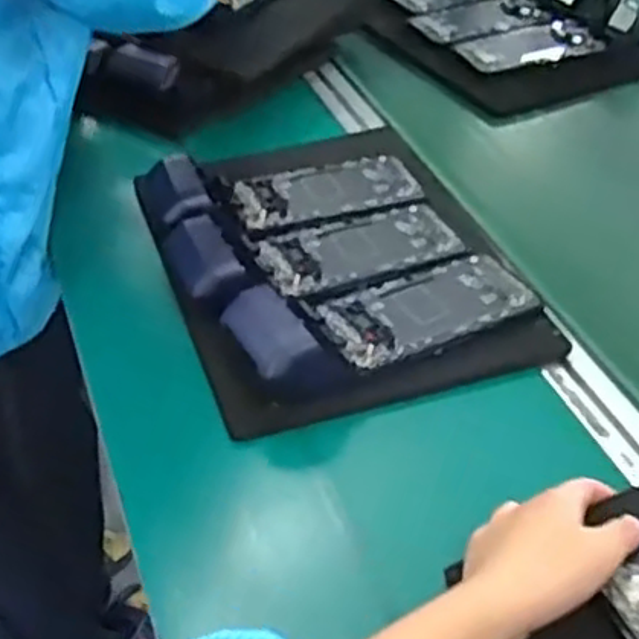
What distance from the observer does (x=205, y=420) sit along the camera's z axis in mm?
598

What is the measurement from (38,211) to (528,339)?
388mm

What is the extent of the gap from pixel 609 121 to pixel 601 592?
0.674 m

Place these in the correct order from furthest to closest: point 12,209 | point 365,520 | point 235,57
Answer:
point 235,57
point 12,209
point 365,520

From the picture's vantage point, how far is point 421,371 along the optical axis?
62.7 centimetres

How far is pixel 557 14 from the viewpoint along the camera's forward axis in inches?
43.49

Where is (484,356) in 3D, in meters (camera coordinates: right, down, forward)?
(0.116, 0.027, 0.643)

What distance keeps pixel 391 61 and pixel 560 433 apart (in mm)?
576

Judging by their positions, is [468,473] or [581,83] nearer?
[468,473]

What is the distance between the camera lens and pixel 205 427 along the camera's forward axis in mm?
596

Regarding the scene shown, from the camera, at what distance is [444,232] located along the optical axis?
0.746 m

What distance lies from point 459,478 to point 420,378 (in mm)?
73

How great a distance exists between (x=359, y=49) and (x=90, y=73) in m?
0.304

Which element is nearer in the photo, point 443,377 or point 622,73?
point 443,377

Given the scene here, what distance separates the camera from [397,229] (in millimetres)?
751

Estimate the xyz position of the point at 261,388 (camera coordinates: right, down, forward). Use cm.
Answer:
(-3.7, 4.5, 58.5)

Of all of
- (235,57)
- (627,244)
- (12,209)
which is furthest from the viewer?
(235,57)

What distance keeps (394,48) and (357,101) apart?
11.3 centimetres

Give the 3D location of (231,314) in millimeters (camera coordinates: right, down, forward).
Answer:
(-59, -1, 618)

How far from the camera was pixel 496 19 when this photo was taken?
1117mm

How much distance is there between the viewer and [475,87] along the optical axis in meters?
1.011

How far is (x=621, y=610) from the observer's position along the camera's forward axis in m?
0.433
